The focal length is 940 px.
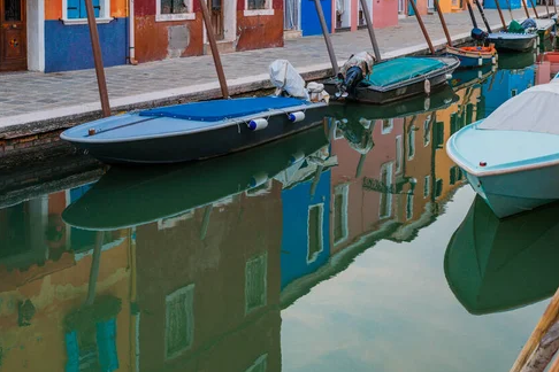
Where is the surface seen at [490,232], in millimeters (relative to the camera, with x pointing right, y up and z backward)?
(1860, -410, -8252)

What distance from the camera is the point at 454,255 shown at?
25.5 feet

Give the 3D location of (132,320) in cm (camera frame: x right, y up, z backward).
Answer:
(-97, -90, -629)

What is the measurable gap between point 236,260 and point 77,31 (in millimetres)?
7590

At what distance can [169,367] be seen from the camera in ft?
18.1

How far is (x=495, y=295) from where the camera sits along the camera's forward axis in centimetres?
682

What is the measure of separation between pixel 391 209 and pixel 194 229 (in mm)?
2092

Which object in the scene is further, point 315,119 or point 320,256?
point 315,119

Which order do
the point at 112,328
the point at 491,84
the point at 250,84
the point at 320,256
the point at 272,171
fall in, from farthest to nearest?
1. the point at 491,84
2. the point at 250,84
3. the point at 272,171
4. the point at 320,256
5. the point at 112,328

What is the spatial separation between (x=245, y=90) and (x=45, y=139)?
4092 mm

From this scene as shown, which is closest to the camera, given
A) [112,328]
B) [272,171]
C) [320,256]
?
[112,328]

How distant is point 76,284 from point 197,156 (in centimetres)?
356

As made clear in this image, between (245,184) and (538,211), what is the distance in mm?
3111

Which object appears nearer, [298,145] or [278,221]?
[278,221]

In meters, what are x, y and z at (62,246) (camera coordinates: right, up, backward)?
(-1.82, -0.51, -7.96)

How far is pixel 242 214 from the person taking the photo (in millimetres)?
8894

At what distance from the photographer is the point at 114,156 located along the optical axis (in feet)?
31.9

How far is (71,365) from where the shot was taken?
18.3ft

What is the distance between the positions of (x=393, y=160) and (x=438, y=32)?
1530 centimetres

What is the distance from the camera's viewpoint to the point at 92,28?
10.9 m

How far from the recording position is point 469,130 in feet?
29.9

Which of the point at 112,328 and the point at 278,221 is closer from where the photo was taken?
the point at 112,328

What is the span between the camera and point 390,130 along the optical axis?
1370 cm
